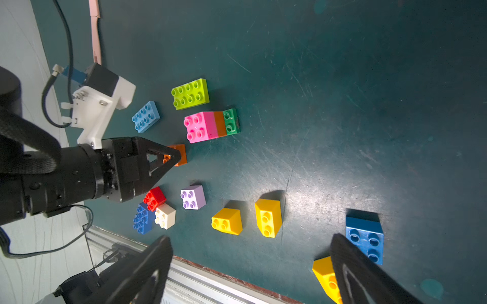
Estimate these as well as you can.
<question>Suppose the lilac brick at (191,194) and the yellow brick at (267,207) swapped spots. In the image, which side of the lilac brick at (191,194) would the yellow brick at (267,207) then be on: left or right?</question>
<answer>left</answer>
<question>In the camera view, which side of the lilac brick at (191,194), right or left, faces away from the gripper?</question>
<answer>left</answer>
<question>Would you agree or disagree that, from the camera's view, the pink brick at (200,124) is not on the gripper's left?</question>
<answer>disagree</answer>
